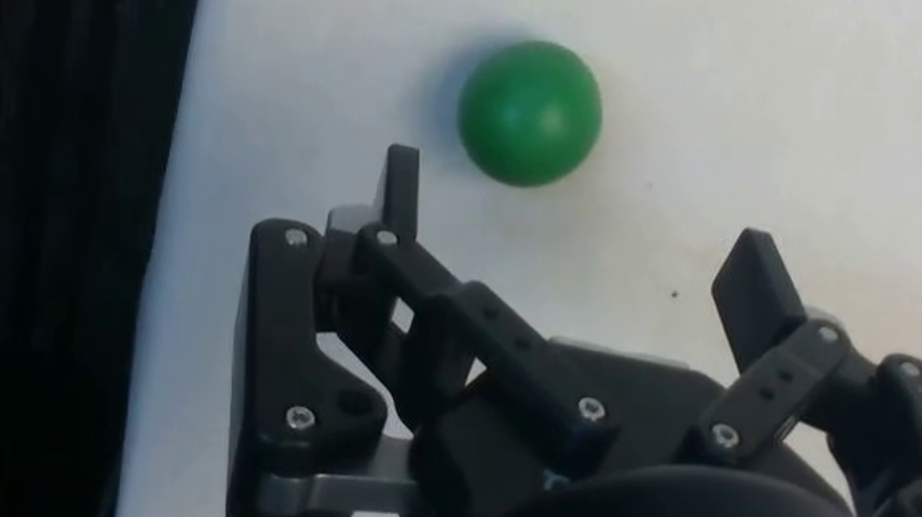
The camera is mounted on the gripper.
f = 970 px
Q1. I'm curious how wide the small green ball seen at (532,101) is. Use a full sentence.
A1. Edge to edge, the small green ball seen at (532,101) spans 0.044 meters.

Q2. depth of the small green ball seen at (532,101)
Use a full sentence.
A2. Seen from the camera, the small green ball seen at (532,101) lies at a depth of 0.291 meters.

